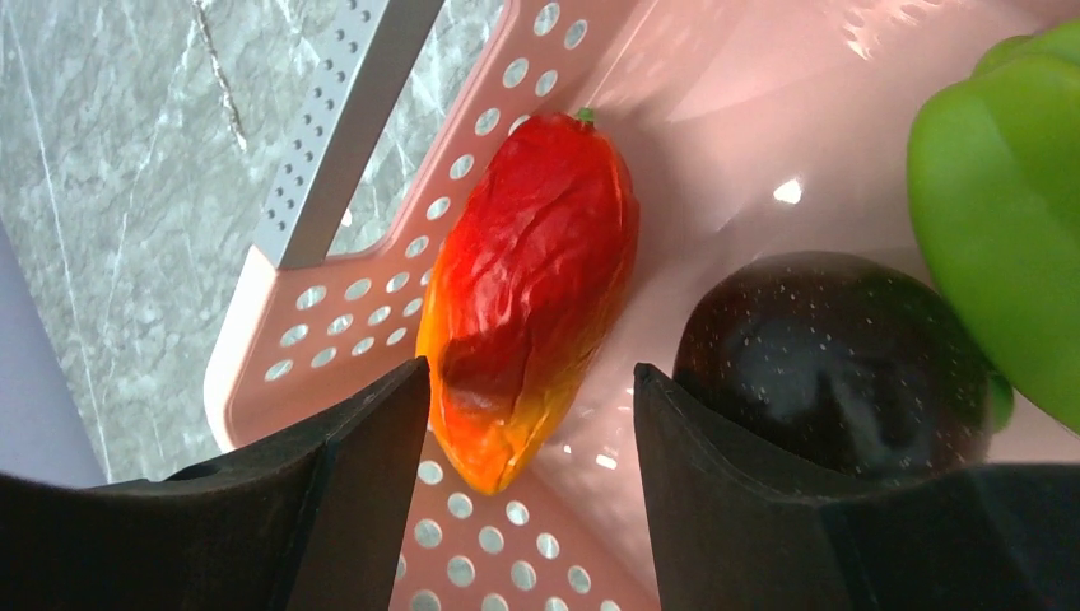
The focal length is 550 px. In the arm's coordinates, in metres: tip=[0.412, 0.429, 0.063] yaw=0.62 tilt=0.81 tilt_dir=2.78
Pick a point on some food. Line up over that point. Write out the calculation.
Food: pixel (530, 276)
Where the gripper would land: (528, 372)
Error right in the image ≈ 0.003 m
Error up in the image ≈ 0.027 m
Image right, in the arm's axes = (cos(yaw), sin(yaw)) = (cos(0.62), sin(0.62)) = (0.814, 0.581)
Image up, in the arm's axes = (-sin(yaw), cos(yaw)) = (-0.581, 0.814)
Move = error right × image right + error up × image up = 0.003 × (0.814, 0.581) + 0.027 × (-0.581, 0.814) = (-0.013, 0.024) m
Goal = tip + move = (0.412, 0.429) + (-0.013, 0.024) = (0.399, 0.453) m
Distance to move = √((-0.013)² + 0.024²) = 0.027 m
Lined up already (within 0.02 m)? 0.027 ≥ 0.02, so no
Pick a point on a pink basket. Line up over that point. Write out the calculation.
Pink basket: pixel (755, 96)
Where the gripper would land: (528, 372)
Error right in the image ≈ 0.045 m
Error up in the image ≈ 0.073 m
Image right, in the arm's axes = (cos(yaw), sin(yaw)) = (cos(0.62), sin(0.62)) = (0.814, 0.581)
Image up, in the arm's axes = (-sin(yaw), cos(yaw)) = (-0.581, 0.814)
Move = error right × image right + error up × image up = 0.045 × (0.814, 0.581) + 0.073 × (-0.581, 0.814) = (-0.006, 0.086) m
Goal = tip + move = (0.412, 0.429) + (-0.006, 0.086) = (0.406, 0.515) m
Distance to move = √((-0.006)² + 0.086²) = 0.086 m
Lined up already (within 0.02 m)? 0.086 ≥ 0.02, so no
